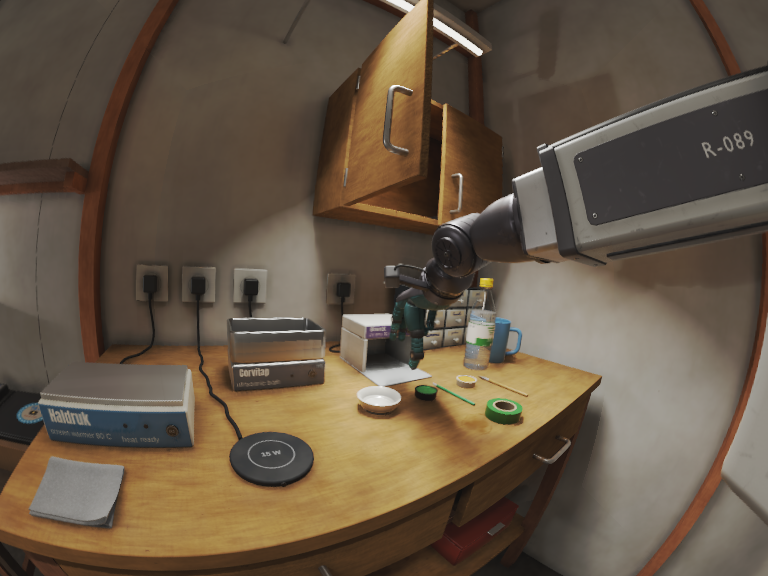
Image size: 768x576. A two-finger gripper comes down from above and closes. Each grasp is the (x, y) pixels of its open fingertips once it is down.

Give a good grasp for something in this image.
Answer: [[351, 403], [405, 408]]

